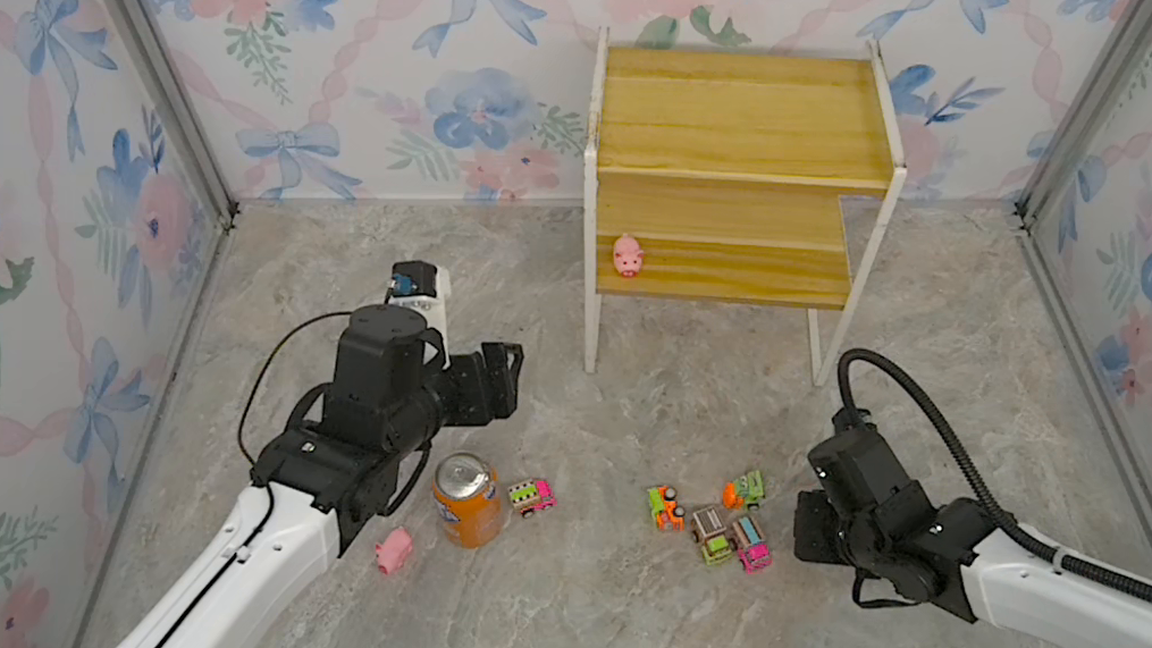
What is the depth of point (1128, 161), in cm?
107.3
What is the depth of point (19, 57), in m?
0.824
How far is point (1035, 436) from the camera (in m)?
1.001
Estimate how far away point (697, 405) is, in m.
1.027
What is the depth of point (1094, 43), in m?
1.052
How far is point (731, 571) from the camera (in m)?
0.895
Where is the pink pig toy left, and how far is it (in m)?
(397, 546), 0.901 m
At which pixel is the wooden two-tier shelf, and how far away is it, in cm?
(767, 178), 79.7 cm
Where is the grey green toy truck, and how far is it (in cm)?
(714, 536), 88.8 cm
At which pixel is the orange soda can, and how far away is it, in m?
(465, 498), 0.836 m
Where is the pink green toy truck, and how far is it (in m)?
(529, 496), 0.917 m
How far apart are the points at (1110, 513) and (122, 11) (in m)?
1.258
